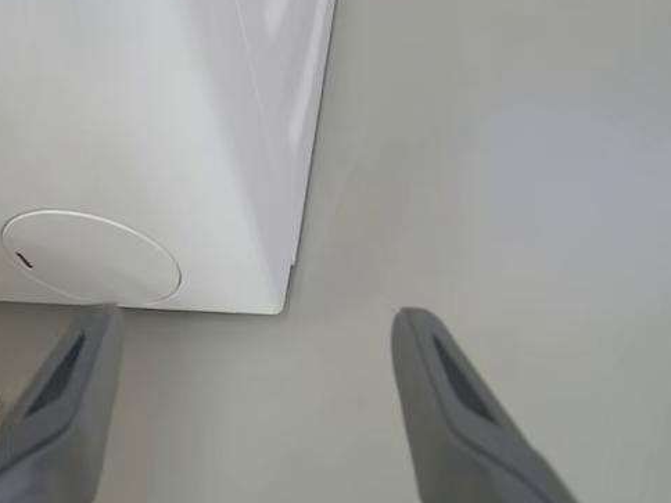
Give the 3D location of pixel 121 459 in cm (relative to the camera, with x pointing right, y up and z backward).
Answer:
(-12.8, -12.6, -40.3)

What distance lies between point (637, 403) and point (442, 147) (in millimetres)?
214

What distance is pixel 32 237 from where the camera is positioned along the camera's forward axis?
1.232ft

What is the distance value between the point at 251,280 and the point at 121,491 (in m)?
0.146

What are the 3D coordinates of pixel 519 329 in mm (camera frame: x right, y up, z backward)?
(108, -46, -427)

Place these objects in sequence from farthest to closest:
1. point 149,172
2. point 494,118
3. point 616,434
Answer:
point 494,118
point 616,434
point 149,172

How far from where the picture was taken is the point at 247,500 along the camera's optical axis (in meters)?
0.384

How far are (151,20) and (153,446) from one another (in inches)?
10.54

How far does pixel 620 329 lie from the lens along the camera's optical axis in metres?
0.422

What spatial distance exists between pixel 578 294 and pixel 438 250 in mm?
87

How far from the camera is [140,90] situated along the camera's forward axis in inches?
10.51

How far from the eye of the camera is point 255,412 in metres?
0.412

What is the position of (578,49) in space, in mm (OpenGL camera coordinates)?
(190, 160, -554)

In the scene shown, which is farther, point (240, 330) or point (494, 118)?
point (494, 118)

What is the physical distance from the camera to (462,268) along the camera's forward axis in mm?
456

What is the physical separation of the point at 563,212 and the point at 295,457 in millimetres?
237

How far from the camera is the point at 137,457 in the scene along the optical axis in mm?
403

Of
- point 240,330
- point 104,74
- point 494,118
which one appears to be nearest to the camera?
point 104,74

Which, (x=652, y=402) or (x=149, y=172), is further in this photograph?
(x=652, y=402)

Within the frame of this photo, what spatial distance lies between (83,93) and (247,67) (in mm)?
80

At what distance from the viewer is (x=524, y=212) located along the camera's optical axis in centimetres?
47.5

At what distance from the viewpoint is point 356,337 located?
434mm

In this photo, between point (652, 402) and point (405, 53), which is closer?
point (652, 402)
